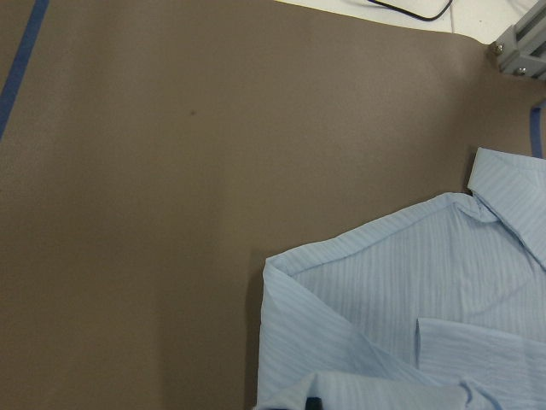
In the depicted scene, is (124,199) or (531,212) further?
(531,212)

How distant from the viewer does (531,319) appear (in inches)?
10.89

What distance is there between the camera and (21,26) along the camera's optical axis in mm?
282

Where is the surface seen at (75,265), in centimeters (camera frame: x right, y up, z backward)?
(-11.8, -3.5, -23.7)

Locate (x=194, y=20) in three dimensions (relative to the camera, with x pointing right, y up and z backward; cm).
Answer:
(-6.1, 14.5, -30.9)

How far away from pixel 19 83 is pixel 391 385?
0.297 meters

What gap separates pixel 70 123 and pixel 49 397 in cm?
16.8

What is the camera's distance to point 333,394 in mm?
181

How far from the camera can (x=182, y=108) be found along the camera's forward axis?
284 mm

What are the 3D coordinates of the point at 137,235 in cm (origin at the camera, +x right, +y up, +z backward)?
(-8.5, -1.8, -24.9)

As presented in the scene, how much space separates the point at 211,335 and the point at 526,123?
1.006 feet

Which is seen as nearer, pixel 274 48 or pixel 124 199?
pixel 124 199

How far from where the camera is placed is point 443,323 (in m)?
0.264

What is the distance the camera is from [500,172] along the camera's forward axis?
12.00 inches

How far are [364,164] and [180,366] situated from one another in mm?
185

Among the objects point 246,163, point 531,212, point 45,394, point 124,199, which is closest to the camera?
point 45,394

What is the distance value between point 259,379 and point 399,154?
18.9 centimetres

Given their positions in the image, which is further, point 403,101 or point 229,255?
point 403,101

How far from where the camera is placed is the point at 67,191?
25.0 centimetres

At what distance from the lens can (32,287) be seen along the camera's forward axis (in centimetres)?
23.0

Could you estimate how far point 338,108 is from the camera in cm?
30.7

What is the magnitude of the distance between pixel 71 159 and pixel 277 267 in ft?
0.496

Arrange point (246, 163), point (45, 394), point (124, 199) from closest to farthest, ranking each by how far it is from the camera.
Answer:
point (45, 394) < point (124, 199) < point (246, 163)
